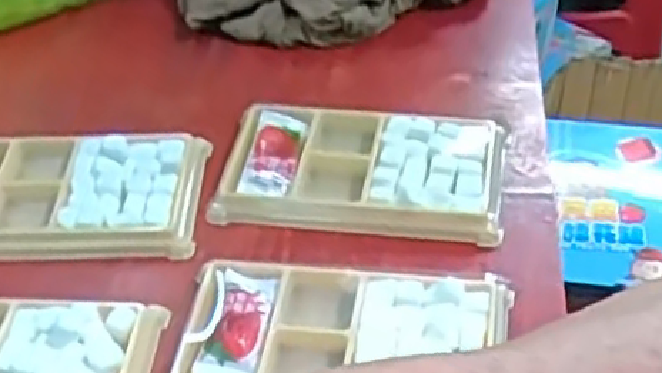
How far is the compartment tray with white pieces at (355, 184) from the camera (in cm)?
45.2
